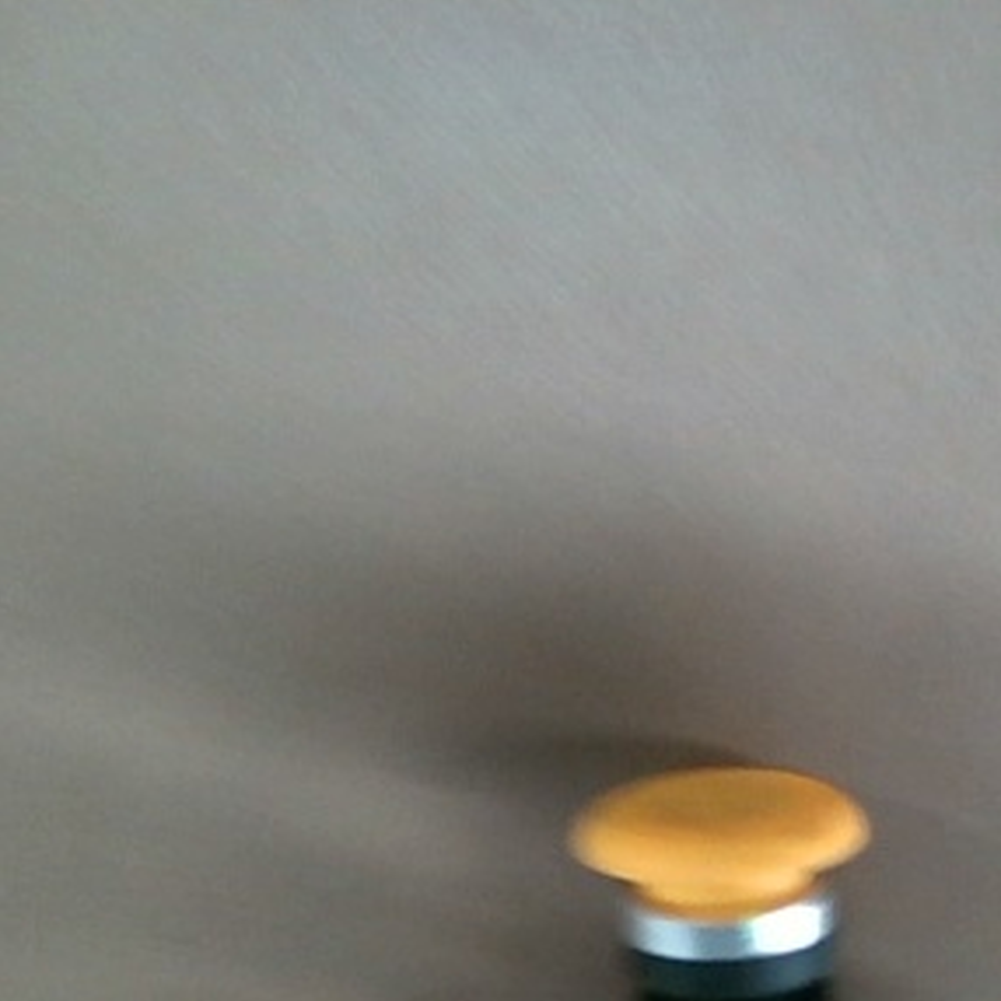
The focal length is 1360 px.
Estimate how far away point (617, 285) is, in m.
0.19
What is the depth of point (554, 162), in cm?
18.6
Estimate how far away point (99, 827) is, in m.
0.21
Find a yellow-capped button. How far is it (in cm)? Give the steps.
Location: (715, 838)
Opposite edges: (572, 843), (862, 843)
Apparent size = 862 − 572 = 290 px
True size ≈ 4.0 cm
Depth = focal length × true size ÷ apparent size = 1360 × 4.0 ÷ 290 = 18.8 cm
